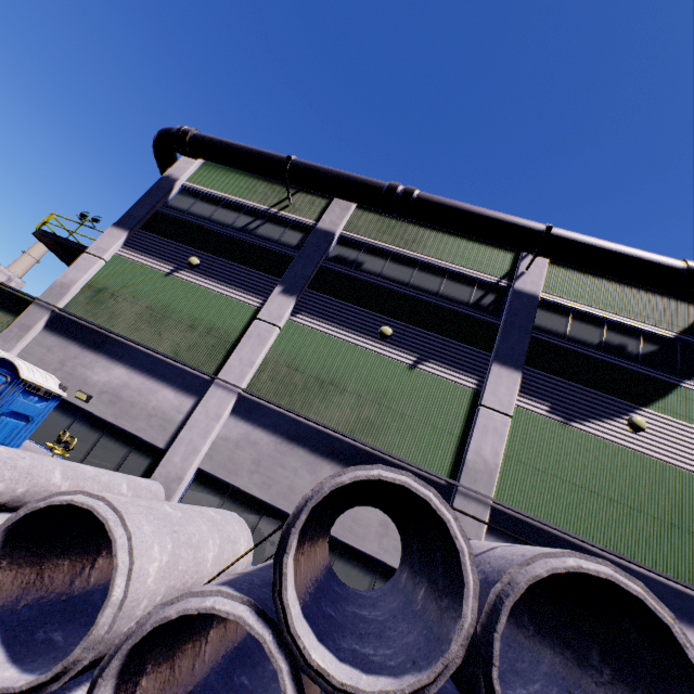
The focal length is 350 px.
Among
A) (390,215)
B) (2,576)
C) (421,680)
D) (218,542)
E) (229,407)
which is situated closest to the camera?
(421,680)

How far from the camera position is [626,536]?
29.9 ft

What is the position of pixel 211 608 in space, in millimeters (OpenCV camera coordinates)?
(-1299, 2521, 3340)

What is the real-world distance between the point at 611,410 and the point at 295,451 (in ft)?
31.9

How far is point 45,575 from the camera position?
16.7 feet

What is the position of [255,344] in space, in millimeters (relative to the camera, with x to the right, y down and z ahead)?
(-3113, -92, 11789)

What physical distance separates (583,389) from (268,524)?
10377 millimetres

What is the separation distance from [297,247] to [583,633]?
1344cm

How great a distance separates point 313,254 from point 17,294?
11456 mm

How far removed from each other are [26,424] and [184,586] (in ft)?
27.5

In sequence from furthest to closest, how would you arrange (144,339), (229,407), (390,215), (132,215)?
(132,215), (390,215), (144,339), (229,407)

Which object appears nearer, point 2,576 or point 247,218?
point 2,576

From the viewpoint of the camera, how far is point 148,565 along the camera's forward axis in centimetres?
446

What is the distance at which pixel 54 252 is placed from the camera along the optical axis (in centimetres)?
1565

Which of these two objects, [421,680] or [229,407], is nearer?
[421,680]

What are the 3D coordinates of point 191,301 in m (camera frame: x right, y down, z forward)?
(-5.80, -1.68, 12.93)

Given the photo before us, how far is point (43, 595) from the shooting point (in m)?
5.03

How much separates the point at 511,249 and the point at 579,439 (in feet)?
24.3

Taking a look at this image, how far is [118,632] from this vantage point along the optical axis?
406 centimetres

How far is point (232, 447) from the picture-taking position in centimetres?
1043

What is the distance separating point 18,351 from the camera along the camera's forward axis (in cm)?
1211

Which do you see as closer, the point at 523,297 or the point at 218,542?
the point at 218,542

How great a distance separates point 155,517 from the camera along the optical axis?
5137 mm
